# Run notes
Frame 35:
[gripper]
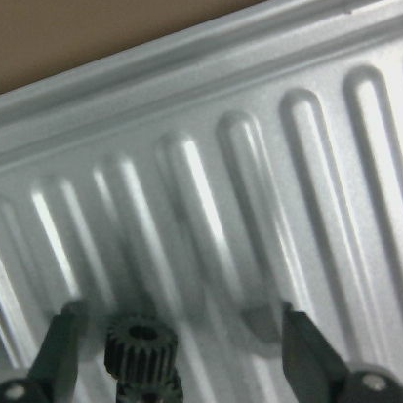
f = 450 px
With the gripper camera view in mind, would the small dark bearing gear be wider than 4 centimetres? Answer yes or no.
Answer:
no
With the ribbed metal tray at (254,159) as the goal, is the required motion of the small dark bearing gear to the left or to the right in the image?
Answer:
right
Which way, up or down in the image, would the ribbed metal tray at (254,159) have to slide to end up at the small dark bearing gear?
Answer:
down
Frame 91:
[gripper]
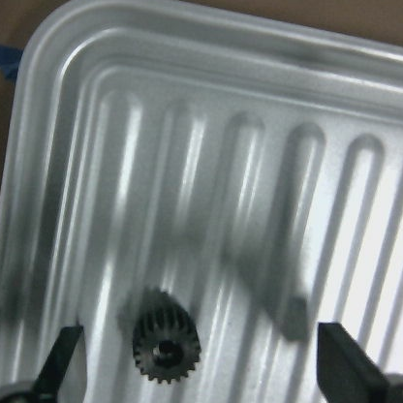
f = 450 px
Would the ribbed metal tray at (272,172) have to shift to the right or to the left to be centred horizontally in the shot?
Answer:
left
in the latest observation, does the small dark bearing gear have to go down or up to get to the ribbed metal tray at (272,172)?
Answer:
up
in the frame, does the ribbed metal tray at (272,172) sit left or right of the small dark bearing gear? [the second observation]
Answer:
right
